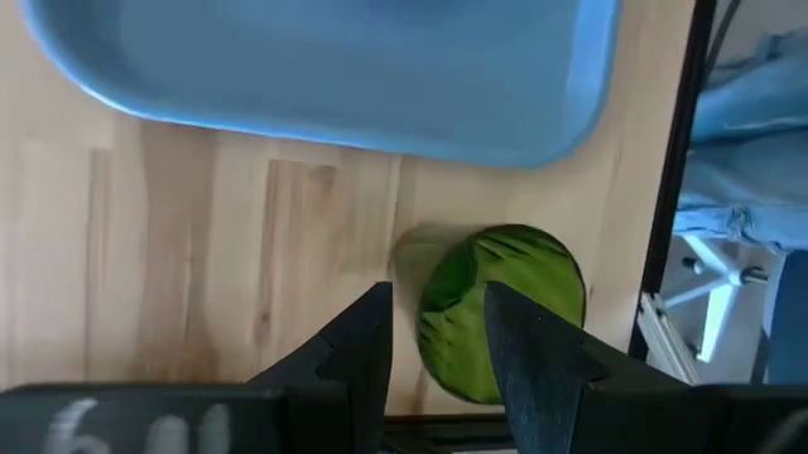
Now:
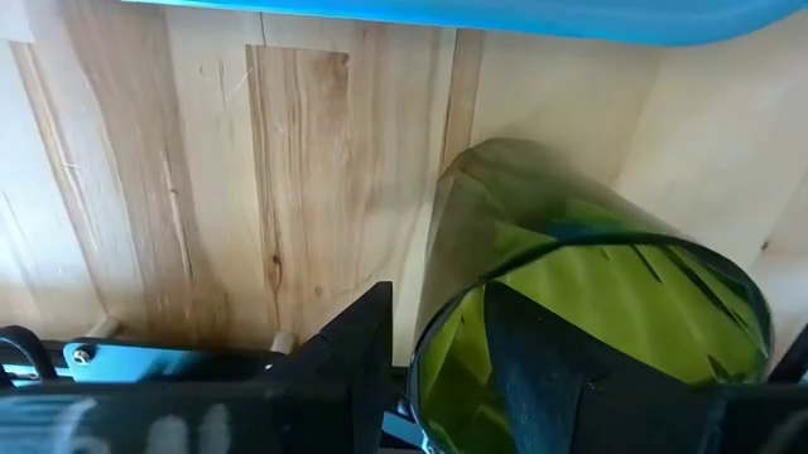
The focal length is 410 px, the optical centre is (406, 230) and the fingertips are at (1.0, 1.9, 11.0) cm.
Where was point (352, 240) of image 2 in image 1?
[328, 299]
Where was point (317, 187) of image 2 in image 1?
[306, 257]
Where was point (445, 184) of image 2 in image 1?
[401, 250]
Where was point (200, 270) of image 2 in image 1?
[195, 328]
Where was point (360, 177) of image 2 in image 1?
[337, 249]
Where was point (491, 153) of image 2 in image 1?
[428, 231]
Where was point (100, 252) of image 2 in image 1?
[104, 317]
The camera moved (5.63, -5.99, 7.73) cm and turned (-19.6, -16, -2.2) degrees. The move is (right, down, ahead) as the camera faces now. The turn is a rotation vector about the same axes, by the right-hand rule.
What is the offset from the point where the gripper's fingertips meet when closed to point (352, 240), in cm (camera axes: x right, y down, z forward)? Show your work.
Same point in image 1: (328, 299)
Lens distortion: small
Without the rotation = (328, 299) rotated by (19.6, 16, 2.2) degrees = (445, 156)
Disparity in x = 445 - 352 = 93 px
Pixels from centre = 445 - 406 = 39 px
Depth = (focal length * move right - pixels from centre * move ahead) / disparity = (410 * 5.63 - 39 * 7.73) / 93 = (2308.3 - 301.47) / 93 = 2006.83 / 93 = 21.6 cm
Right of the camera = (x - centre x) * depth / focal length = (352 - 406) * 21.6 / 410 = -2.8 cm
Down from the camera = (y - centre y) * depth / focal length = (240 - 230) * 21.6 / 410 = 0.5 cm
From the fingertips = (right, down, depth) - fingertips = (-2.8, 0.5, 21.6) - (1.0, 1.9, 11.0) = (-3.8, -1.4, 10.6) cm
Is that point where the fingertips would close? no
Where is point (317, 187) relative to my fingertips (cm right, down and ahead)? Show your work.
Same point in image 1: (306, 257)
Lens distortion: small
Without the rotation = (306, 257) rotated by (19.6, 16, 2.2) degrees = (424, 112)
Disparity in x = 424 - 317 = 107 px
Pixels from centre = 424 - 406 = 18 px
Depth = (focal length * move right - pixels from centre * move ahead) / disparity = (410 * 5.63 - 18 * 7.73) / 107 = (2308.3 - 139.14) / 107 = 2169.16 / 107 = 20.3 cm
Right of the camera = (x - centre x) * depth / focal length = (317 - 406) * 20.3 / 410 = -4.4 cm
Down from the camera = (y - centre y) * depth / focal length = (187 - 230) * 20.3 / 410 = -2.1 cm
From the fingertips = (right, down, depth) - fingertips = (-4.4, -2.1, 20.3) - (1.0, 1.9, 11.0) = (-5.4, -4.0, 9.3) cm
Is that point where the fingertips would close? no
